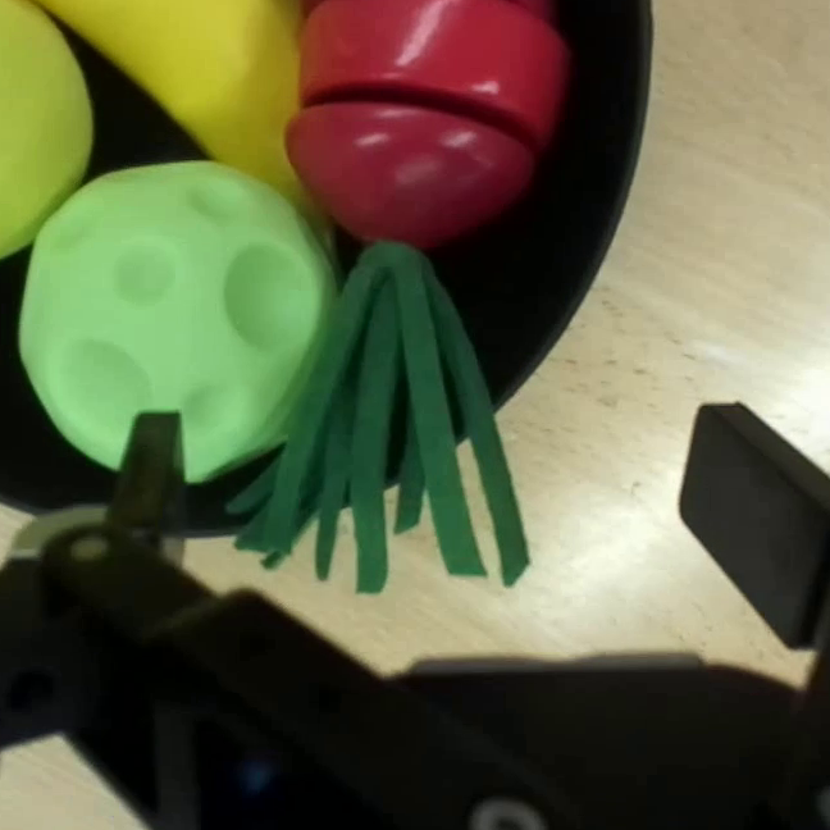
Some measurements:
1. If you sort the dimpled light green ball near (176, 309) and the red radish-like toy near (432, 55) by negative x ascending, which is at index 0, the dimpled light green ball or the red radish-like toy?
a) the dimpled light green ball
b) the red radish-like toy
b
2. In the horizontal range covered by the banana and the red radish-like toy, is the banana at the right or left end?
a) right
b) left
b
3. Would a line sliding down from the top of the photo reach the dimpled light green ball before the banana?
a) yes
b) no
b
